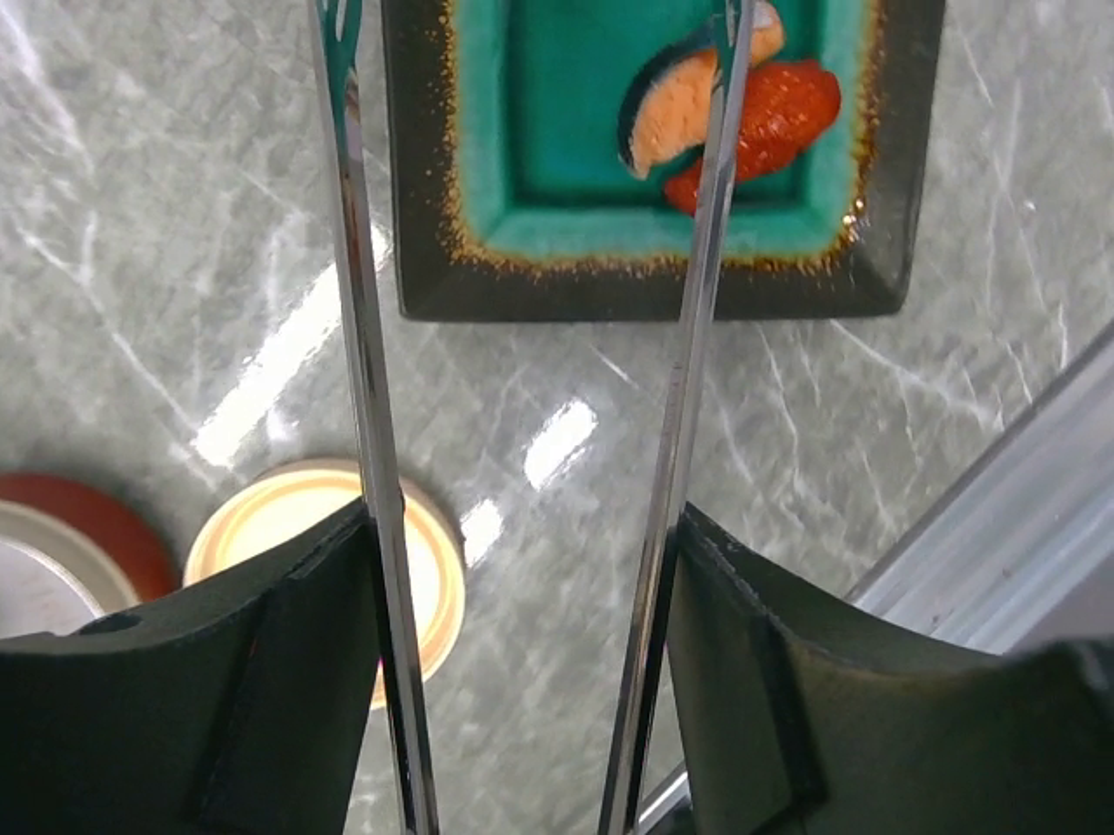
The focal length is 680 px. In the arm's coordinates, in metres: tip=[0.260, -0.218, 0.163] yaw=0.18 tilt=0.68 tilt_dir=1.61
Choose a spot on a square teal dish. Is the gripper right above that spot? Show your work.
Square teal dish: pixel (644, 293)
Where the gripper would land: (503, 389)
Offset right in the image ≈ 0.055 m
Offset up in the image ≈ 0.043 m
Image right, in the arm's axes = (cos(yaw), sin(yaw)) = (cos(0.18), sin(0.18)) = (0.984, 0.179)
Image up, in the arm's axes = (-sin(yaw), cos(yaw)) = (-0.179, 0.984)
Move = offset right × image right + offset up × image up = 0.055 × (0.984, 0.179) + 0.043 × (-0.179, 0.984) = (0.046, 0.052) m
Goal = tip + move = (0.260, -0.218) + (0.046, 0.052) = (0.306, -0.166) m
Distance to move = √(0.046² + 0.052²) = 0.069 m
Lined up (within 0.02 m)? 0.069 ≥ 0.02, so no
